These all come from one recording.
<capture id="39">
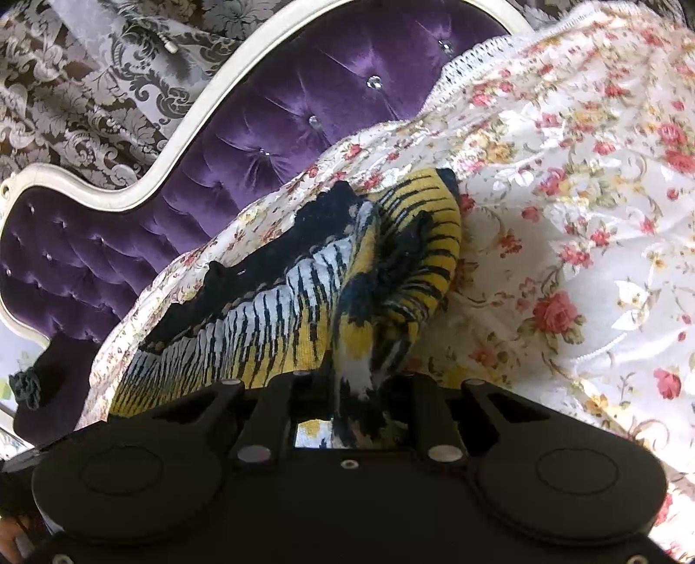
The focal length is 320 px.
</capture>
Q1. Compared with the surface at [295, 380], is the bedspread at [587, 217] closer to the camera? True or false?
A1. False

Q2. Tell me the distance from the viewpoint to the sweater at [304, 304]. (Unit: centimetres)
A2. 21

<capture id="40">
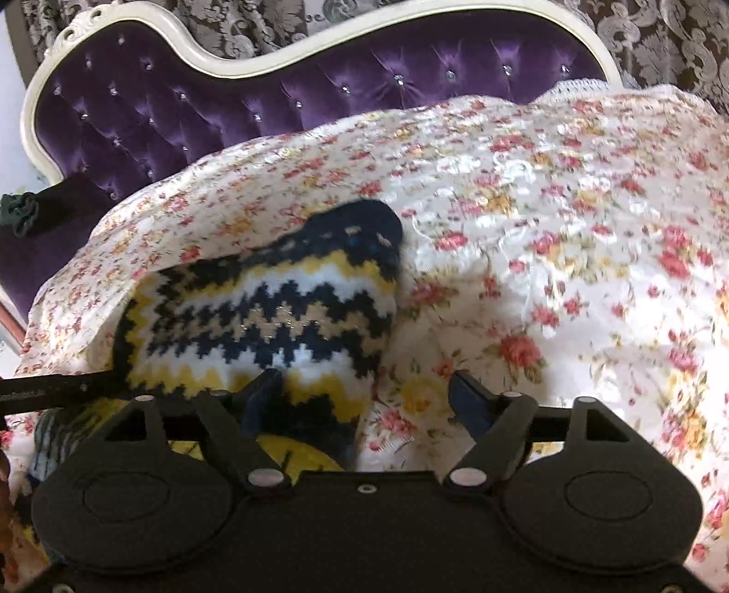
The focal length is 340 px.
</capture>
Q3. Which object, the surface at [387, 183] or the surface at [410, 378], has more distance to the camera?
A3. surface at [387, 183]

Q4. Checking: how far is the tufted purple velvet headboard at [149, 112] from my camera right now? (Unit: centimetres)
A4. 56

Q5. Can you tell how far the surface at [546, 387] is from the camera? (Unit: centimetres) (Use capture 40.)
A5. 14

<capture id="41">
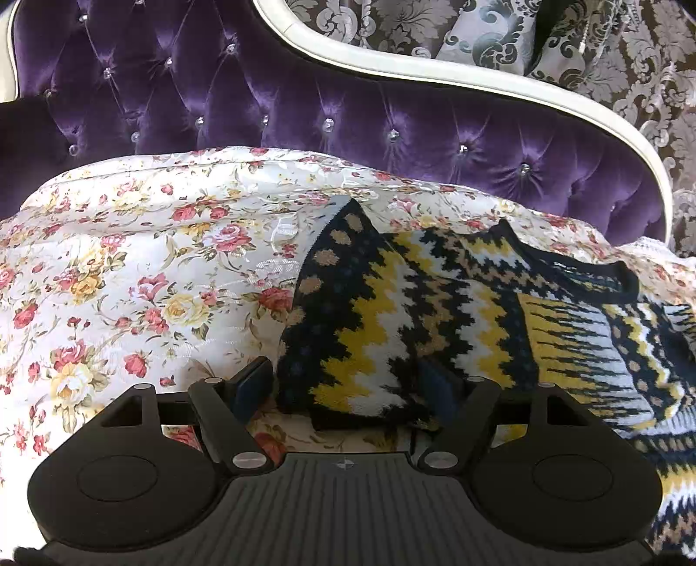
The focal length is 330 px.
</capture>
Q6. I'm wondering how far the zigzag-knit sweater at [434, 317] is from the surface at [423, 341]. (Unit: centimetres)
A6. 2

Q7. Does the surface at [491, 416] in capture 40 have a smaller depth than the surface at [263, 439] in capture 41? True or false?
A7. True

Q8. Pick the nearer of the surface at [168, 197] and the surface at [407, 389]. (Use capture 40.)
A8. surface at [407, 389]

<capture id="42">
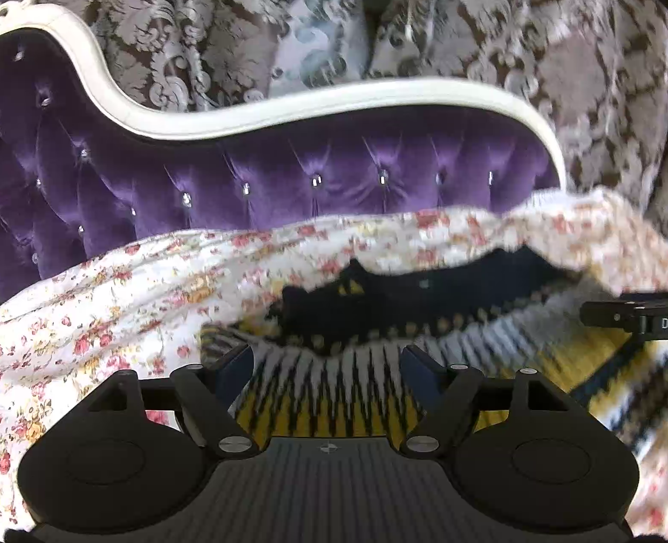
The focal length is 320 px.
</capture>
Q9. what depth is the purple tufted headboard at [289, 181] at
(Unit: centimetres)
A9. 42

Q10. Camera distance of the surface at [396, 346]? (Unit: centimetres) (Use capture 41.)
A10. 14

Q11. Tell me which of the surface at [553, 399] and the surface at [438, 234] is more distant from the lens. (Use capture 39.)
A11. surface at [438, 234]

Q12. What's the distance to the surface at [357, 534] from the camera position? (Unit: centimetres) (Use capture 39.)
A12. 4

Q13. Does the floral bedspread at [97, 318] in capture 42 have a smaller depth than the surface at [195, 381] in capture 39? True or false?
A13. False

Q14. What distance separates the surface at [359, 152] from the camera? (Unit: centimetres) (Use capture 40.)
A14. 38

